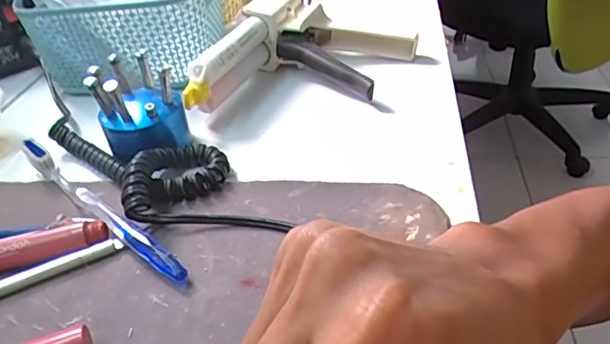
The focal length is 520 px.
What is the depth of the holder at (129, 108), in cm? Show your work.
Edge pixels: (113, 53), (150, 148)
True span parallel to the image plane ~ 7.3 cm
Apparent span = sqrt((150 - 113)**2 + (148 - 53)**2) = 102 px
Distance from the camera = focal length * true span / apparent span = 520 * 7.3 / 102 = 37.2 cm
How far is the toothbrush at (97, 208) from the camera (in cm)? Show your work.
Edge pixels: (22, 144), (186, 281)
True span parallel to the image plane ~ 13.3 cm
Apparent span = sqrt((186 - 22)**2 + (281 - 144)**2) = 214 px
Distance from the camera = focal length * true span / apparent span = 520 * 13.3 / 214 = 32.3 cm
